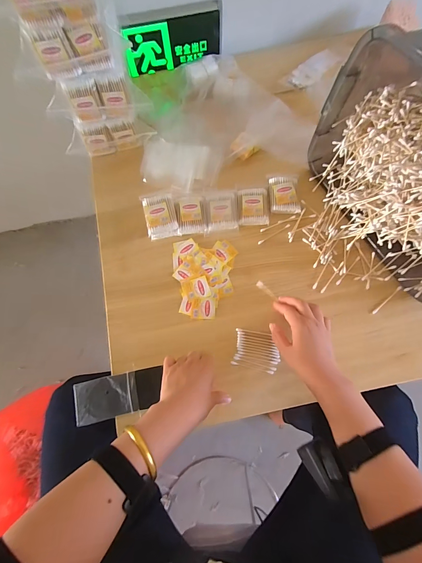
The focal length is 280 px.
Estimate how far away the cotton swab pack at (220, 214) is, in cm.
55.1
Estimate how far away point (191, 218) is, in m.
0.543
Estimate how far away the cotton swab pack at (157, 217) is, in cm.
54.4
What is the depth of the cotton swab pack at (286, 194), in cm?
55.4
